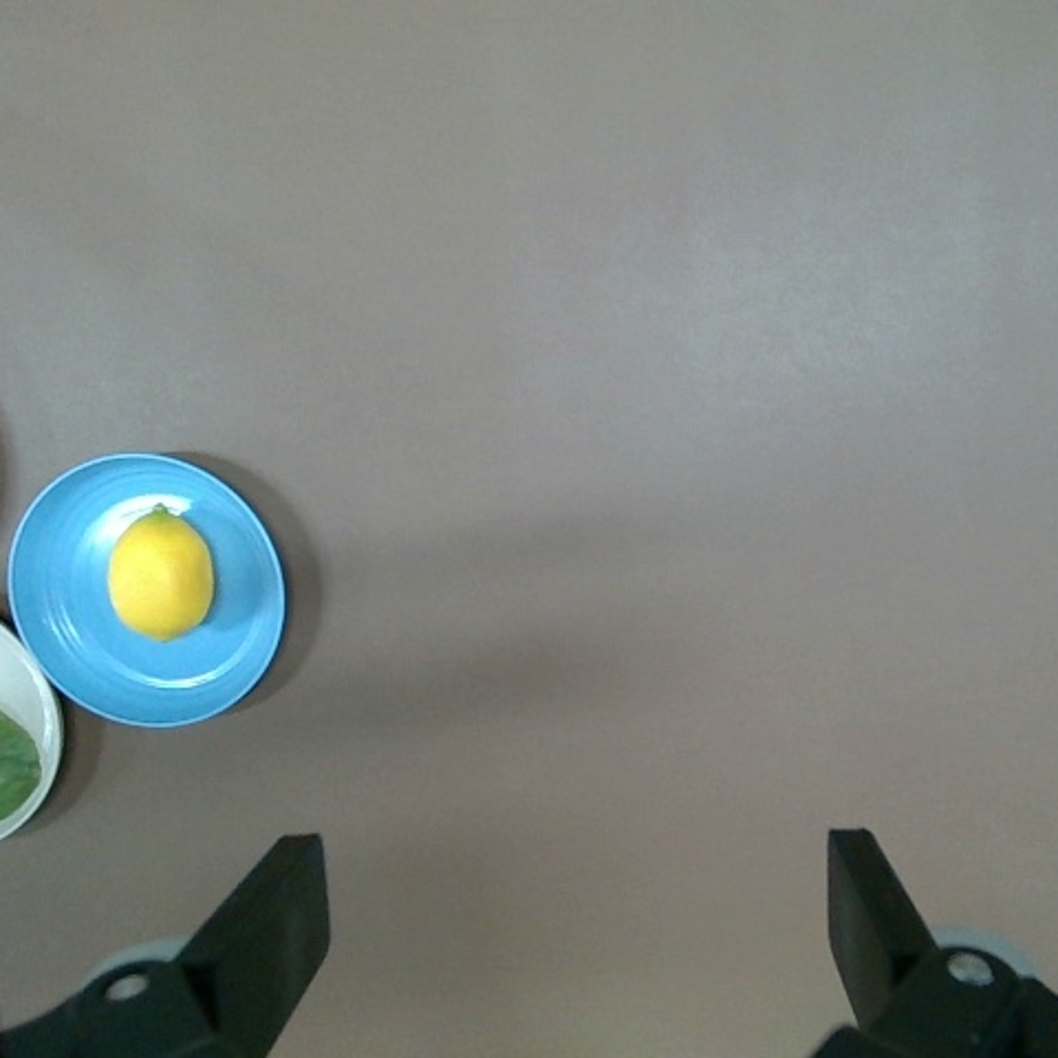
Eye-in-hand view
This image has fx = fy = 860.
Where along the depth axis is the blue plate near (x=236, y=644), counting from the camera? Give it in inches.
24.3
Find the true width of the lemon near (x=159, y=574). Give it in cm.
7.9
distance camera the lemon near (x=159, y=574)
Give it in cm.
55.8
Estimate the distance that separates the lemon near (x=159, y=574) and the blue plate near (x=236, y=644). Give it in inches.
3.3
